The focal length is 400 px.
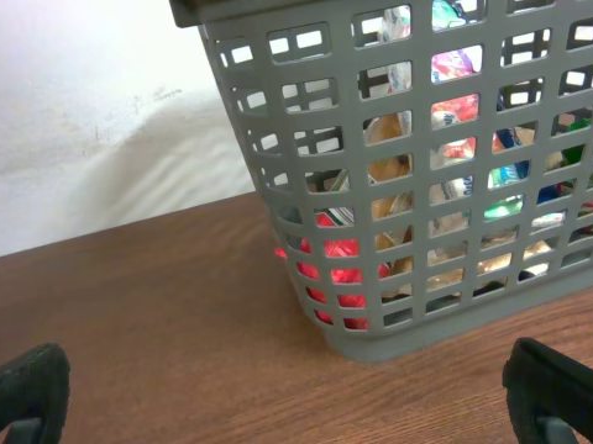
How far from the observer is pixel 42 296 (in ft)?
1.568

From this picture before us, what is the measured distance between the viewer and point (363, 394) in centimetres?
28.4

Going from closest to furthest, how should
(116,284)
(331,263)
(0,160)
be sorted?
1. (331,263)
2. (116,284)
3. (0,160)

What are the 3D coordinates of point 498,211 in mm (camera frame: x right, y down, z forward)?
(127, -7, 248)

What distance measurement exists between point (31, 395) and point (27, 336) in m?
0.411

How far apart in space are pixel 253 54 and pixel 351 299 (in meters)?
0.163

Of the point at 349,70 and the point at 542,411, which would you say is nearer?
the point at 542,411

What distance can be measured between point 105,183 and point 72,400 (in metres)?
0.338

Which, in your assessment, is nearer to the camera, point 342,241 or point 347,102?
point 347,102

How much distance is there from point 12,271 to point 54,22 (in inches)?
12.97

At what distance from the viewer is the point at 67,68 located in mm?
510

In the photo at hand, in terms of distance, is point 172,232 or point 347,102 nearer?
point 347,102

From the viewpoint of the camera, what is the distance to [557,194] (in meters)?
0.256

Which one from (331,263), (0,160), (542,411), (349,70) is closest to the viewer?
(542,411)

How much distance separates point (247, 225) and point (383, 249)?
320 millimetres

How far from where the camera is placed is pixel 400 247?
0.234 m

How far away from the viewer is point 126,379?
33.9 centimetres

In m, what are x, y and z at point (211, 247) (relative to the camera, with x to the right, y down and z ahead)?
(-0.106, 0.032, 0.505)

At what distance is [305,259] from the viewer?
0.251 m

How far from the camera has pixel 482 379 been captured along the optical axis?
27.6cm

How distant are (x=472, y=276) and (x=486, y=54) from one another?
0.485ft

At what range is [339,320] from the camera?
0.911 feet

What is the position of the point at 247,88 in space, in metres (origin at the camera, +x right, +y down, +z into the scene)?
(-0.023, -0.063, 0.190)
